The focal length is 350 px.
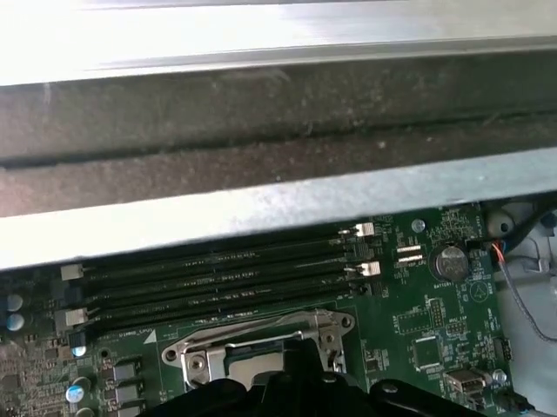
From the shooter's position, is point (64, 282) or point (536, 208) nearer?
point (64, 282)

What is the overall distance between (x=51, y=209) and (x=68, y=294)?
0.473 ft

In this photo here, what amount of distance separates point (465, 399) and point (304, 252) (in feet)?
0.42

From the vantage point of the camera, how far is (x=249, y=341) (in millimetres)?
178

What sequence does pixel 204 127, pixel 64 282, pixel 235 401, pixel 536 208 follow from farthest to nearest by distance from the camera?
pixel 536 208
pixel 64 282
pixel 235 401
pixel 204 127

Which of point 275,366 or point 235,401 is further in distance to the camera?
point 275,366

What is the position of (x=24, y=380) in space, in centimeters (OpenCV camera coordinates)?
(-12.3, 8.1, 16.4)

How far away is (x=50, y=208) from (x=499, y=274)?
0.26m

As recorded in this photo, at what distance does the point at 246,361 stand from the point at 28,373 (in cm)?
10.6

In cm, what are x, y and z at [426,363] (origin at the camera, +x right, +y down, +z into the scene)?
(8.4, 8.6, 19.5)

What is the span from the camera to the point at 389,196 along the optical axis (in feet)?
0.13

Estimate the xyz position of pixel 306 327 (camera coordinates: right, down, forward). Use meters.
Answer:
(0.015, 0.061, 0.183)

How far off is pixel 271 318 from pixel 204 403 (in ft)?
0.30

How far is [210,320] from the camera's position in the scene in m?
0.18

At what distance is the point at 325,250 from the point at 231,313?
60mm

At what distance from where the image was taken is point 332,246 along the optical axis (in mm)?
189

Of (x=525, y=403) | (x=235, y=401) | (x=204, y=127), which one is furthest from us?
(x=525, y=403)

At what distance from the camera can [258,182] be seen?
38 millimetres

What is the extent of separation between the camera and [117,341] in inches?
6.77

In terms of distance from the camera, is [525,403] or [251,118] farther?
[525,403]

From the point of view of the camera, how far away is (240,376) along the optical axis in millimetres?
171

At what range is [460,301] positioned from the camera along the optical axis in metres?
0.20

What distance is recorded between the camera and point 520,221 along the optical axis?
0.23 meters
